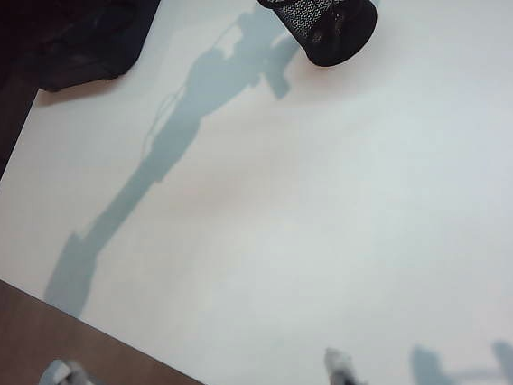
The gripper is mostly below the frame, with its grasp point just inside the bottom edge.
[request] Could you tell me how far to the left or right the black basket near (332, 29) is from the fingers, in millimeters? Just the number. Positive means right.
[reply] 88
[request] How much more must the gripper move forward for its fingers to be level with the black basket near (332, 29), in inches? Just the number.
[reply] 15.4
